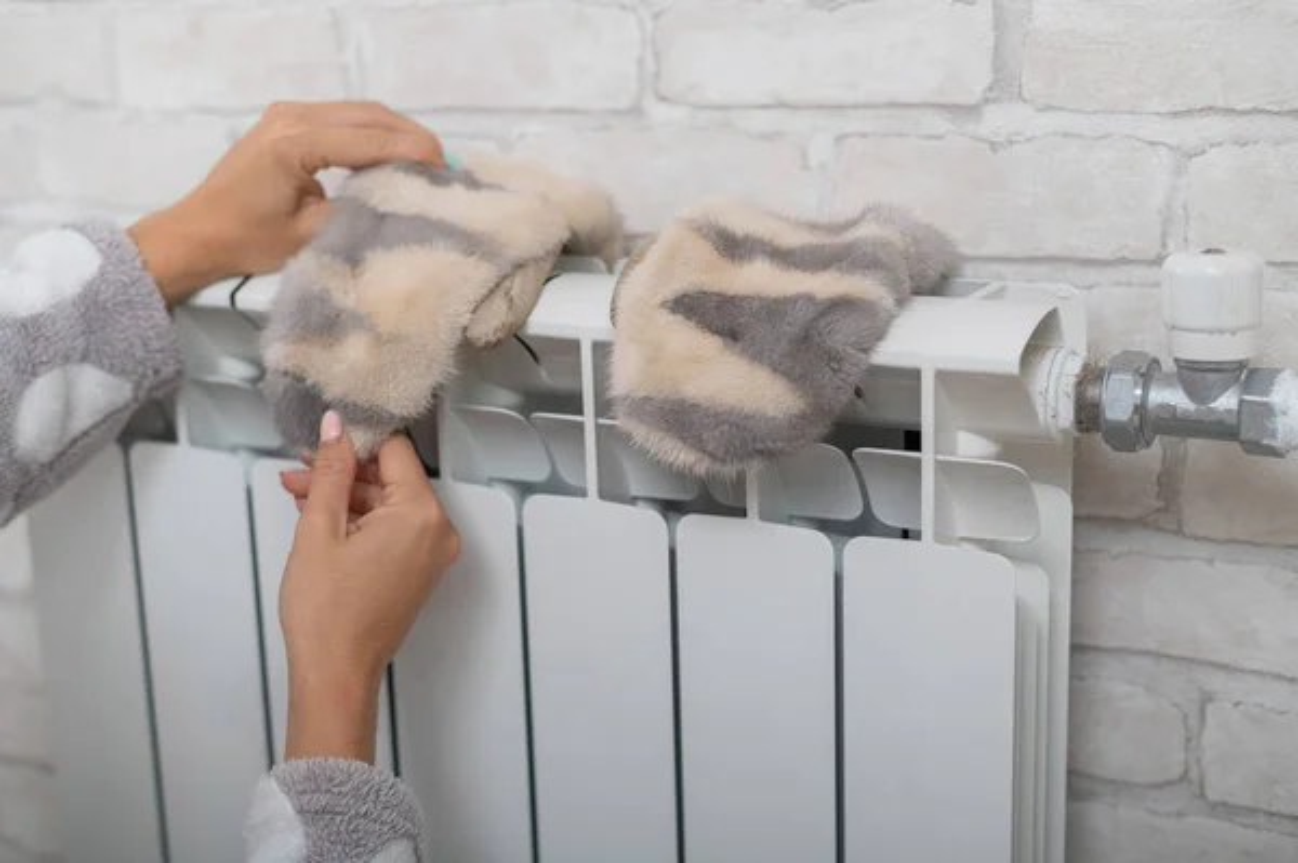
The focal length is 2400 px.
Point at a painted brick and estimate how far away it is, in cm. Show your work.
Location: (1020, 193)
Endpoints: (833, 176), (1162, 206)
Size in pixels = √((1162 − 833)² + (206 − 176)²) = 330 px
True size ≈ 18.1 cm
Depth = focal length × true size ÷ size in pixels = 2400 × 18.1 ÷ 330 = 131.6 cm
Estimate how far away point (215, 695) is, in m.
1.475
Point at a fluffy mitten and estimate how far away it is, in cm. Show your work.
Location: (416, 288)
Endpoints: (269, 401), (567, 180)
Size in pixels = √((567 − 269)² + (401 − 180)²) = 371 px
True size ≈ 19.9 cm
Depth = focal length × true size ÷ size in pixels = 2400 × 19.9 ÷ 371 = 128.7 cm
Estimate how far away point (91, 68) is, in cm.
160.5
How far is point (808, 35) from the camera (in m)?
1.350
